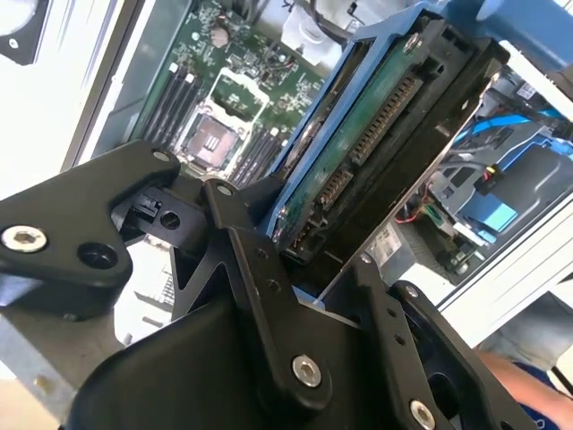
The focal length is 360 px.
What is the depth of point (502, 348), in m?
1.106
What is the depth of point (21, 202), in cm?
7.0
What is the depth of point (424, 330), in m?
0.109
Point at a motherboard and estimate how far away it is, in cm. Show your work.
Location: (231, 93)
Endpoints: (185, 164), (263, 35)
Span in pixels = sqrt((263 - 185)**2 + (164 - 35)**2) = 151 px
True span ~ 19.2 cm
Distance = focal length * true span / span in pixels = 360 * 19.2 / 151 = 45.8 cm
